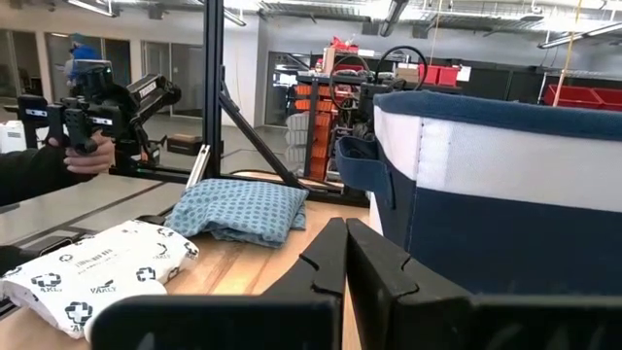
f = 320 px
What depth does the camera see the surface at 78,84 at?
approximately 0.631 m
Which one is more in the foreground, the surface at 367,322 or the surface at 185,70?
the surface at 367,322
How much distance separates the camera from the surface at 490,227?
approximately 0.134 m
Please verify whether the lens is less than 2 m from the surface at 535,57. Reply YES or NO.
NO
